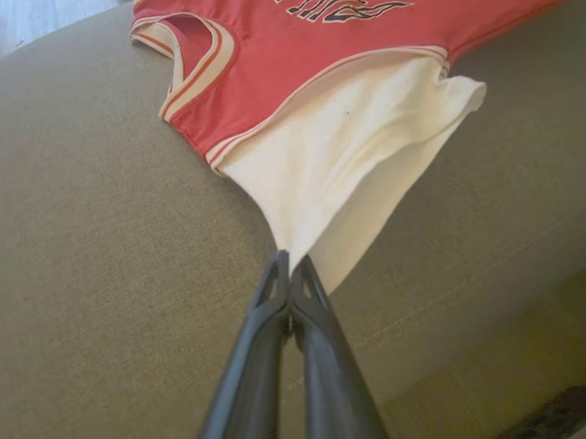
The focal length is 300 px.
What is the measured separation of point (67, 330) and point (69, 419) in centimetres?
4.9

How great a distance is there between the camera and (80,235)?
197mm

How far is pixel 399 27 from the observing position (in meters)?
0.22

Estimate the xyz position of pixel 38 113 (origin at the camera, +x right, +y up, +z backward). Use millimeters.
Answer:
(-230, 96, -264)

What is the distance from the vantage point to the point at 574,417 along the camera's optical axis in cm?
33.6

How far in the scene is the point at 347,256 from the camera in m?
0.12

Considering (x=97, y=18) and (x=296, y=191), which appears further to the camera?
(x=97, y=18)

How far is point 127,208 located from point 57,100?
15.6cm

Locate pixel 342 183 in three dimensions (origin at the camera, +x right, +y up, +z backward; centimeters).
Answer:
(2.1, 1.6, -13.0)

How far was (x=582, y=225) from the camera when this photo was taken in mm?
211

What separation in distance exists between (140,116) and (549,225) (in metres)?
0.32

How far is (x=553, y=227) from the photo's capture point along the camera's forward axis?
207 millimetres

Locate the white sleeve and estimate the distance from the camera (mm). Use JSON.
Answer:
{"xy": [350, 153], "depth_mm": 139}

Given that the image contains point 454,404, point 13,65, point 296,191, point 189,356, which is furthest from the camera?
point 454,404

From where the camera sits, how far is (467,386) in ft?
1.50

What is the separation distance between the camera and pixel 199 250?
0.619 feet

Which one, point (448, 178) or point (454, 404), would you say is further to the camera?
point (454, 404)

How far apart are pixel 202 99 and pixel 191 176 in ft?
0.20
